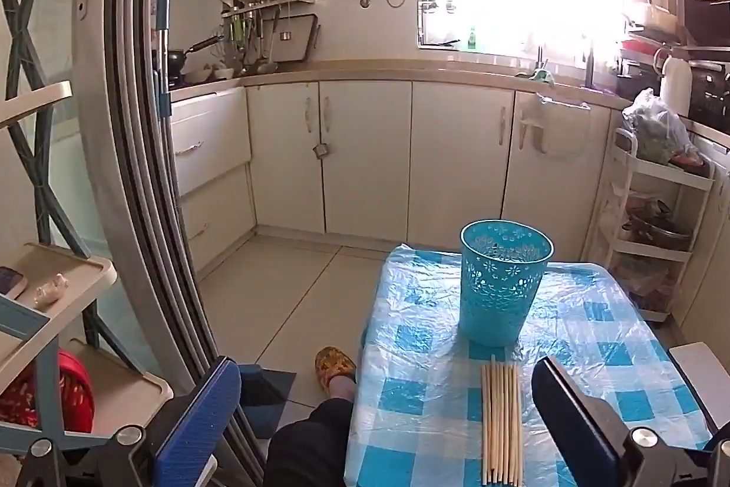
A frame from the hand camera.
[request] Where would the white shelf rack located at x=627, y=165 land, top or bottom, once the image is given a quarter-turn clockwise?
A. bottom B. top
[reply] A
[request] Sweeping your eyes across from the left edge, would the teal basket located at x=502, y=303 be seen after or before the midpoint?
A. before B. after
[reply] B
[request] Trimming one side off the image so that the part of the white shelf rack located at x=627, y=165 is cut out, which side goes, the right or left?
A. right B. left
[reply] A
